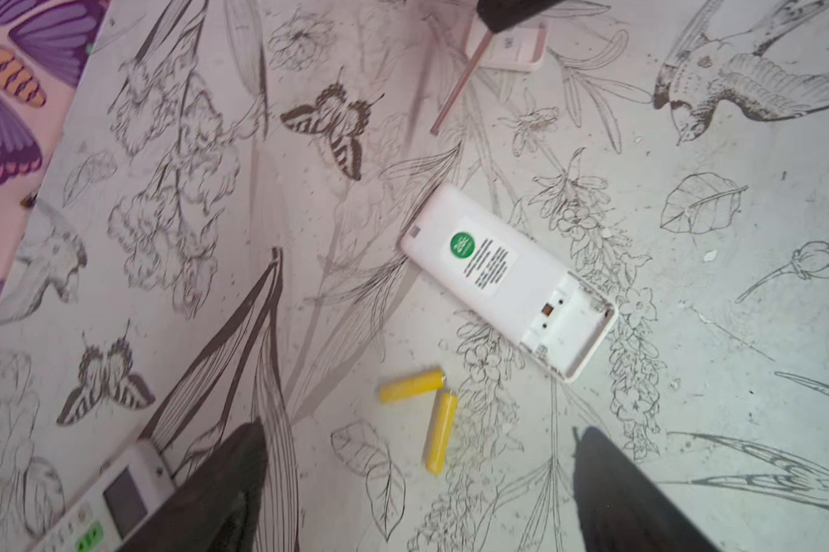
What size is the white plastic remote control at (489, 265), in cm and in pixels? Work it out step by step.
Actual size ≈ 13.1 cm
Opposite edges: (419, 210), (595, 349)
Apparent size = sqrt((595 - 419)^2 + (349 - 210)^2) = 224 px
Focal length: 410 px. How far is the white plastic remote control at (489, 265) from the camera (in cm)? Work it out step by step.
Depth = focal length * actual size / apparent size = 410 * 13.1 / 224 = 24.0 cm
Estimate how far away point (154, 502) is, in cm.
28.0
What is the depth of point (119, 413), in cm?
32.2
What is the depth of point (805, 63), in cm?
24.5
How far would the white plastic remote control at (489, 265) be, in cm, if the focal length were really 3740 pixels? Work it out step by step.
Depth = focal length * actual size / apparent size = 3740 * 13.1 / 224 = 218.7 cm
